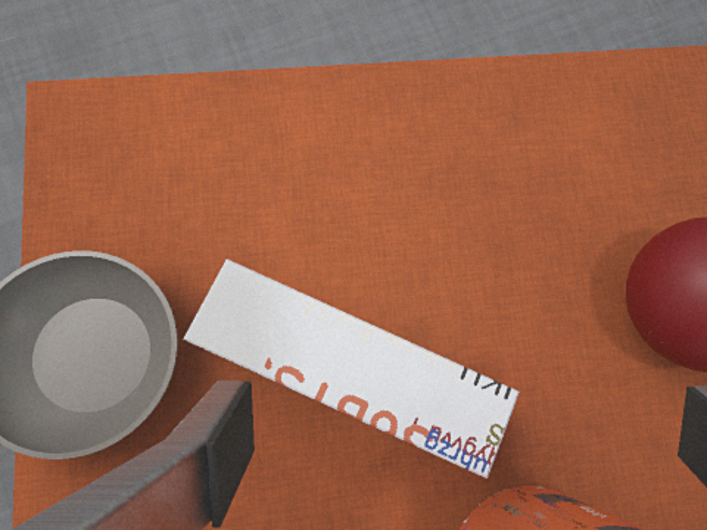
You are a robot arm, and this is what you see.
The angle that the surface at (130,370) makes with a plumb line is 90°.
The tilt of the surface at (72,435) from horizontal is 48°.
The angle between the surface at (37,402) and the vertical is 53°.
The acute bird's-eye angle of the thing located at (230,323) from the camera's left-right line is 25°.
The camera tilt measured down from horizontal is 77°.
